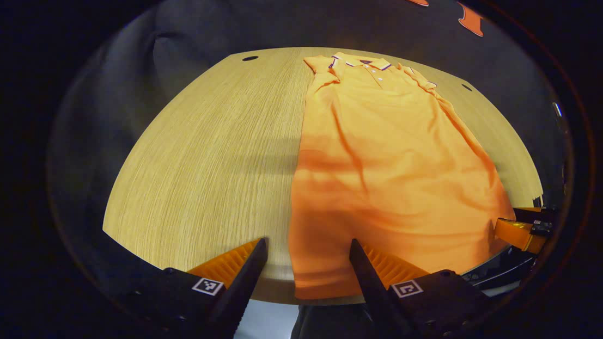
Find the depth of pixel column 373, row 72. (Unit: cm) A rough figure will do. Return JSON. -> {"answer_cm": 34}
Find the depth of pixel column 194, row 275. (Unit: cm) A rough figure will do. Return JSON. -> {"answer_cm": 7}
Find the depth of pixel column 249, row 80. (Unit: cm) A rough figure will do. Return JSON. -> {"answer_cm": 34}
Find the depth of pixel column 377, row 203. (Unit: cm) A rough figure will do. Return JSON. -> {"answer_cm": 16}
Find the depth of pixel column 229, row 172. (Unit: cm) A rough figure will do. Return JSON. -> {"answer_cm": 20}
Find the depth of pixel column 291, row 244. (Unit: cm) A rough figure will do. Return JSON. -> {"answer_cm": 14}
